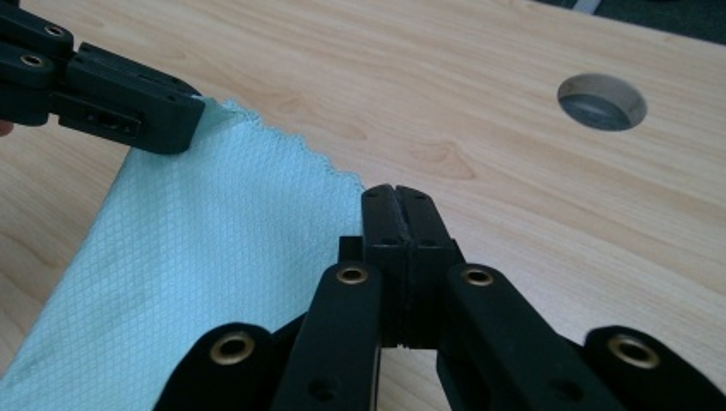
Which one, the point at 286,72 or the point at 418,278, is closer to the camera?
the point at 418,278

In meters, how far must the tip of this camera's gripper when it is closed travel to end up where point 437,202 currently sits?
0.089

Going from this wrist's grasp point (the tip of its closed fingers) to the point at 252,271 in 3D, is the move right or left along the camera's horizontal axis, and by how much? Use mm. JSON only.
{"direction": "left", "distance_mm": 45}

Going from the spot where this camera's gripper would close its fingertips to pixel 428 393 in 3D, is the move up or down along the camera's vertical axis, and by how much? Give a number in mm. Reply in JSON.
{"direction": "down", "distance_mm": 67}

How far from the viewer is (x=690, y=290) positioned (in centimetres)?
16.3

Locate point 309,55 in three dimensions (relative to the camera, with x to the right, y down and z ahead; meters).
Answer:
(-0.038, -0.109, 0.267)

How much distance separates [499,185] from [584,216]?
44mm

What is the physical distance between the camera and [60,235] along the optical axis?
0.667 feet

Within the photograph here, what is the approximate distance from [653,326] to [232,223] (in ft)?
0.581

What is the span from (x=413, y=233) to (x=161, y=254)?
0.277 feet

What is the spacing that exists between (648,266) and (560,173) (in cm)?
5.9

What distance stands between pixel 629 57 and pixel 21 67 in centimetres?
31.0

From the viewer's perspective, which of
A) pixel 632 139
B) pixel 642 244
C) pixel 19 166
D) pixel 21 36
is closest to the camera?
pixel 21 36

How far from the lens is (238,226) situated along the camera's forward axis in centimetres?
13.1

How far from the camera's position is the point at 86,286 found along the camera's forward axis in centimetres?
11.1

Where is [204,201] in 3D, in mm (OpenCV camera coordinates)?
(-57, -2, 136)

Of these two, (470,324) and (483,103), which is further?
(483,103)

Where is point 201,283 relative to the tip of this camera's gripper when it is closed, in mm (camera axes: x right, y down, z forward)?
(-60, 16, 7)

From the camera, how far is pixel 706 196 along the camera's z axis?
0.611 ft

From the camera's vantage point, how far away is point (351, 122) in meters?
0.230

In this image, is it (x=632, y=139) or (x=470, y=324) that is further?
(x=632, y=139)

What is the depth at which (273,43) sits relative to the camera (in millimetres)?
278

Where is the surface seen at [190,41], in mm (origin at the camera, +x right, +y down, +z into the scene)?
(-132, -128, 287)

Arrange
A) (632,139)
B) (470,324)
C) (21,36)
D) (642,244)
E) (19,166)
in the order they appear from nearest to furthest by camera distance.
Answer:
(470,324)
(21,36)
(642,244)
(632,139)
(19,166)

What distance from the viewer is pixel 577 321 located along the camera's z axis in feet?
0.523

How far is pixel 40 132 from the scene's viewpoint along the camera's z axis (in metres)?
0.248
